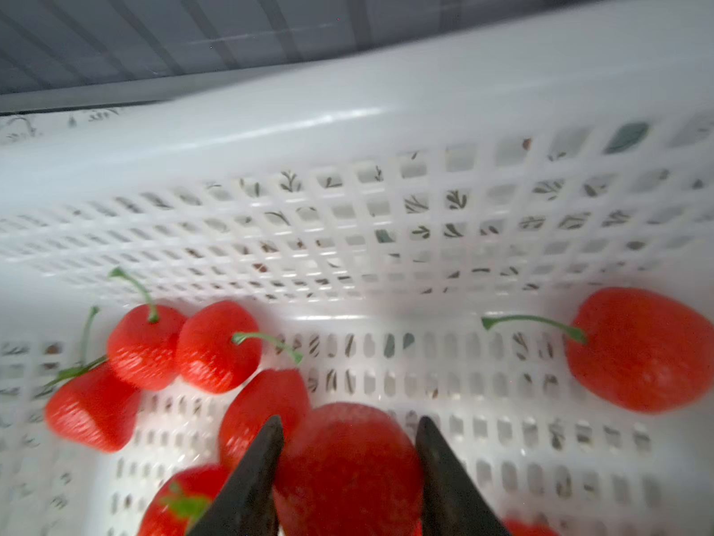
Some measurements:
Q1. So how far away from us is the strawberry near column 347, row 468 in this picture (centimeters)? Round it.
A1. 7 centimeters

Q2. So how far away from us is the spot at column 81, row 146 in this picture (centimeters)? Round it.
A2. 8 centimeters

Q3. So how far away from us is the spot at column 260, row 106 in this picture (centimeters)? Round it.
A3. 6 centimeters

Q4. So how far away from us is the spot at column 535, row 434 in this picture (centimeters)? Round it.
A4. 12 centimeters

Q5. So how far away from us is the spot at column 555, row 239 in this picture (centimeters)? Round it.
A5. 9 centimeters

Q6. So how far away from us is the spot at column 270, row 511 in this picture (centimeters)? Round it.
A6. 6 centimeters

